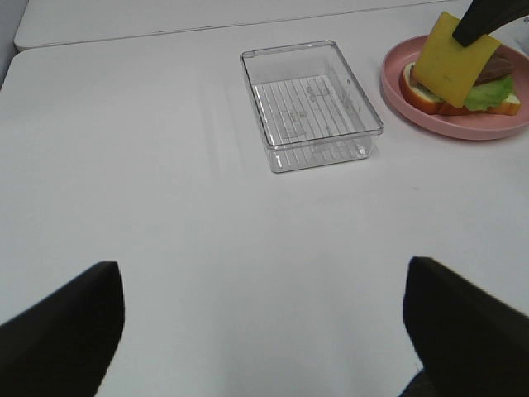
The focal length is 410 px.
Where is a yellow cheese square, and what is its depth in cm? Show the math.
Position in the image: (449, 66)
Edge pixels: (426, 43), (478, 75)
Apparent size = sqrt((478 - 426)^2 + (75 - 43)^2) = 61 px
Real size ≈ 7.3 cm
Distance = focal length * real size / apparent size = 410 * 7.3 / 61 = 49.1 cm
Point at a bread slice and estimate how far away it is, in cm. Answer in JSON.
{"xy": [417, 95], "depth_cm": 52.8}
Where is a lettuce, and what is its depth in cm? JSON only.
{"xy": [485, 95], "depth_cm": 51.7}
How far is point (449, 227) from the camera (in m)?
0.424
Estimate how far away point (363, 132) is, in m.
0.453
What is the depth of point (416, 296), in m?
0.114
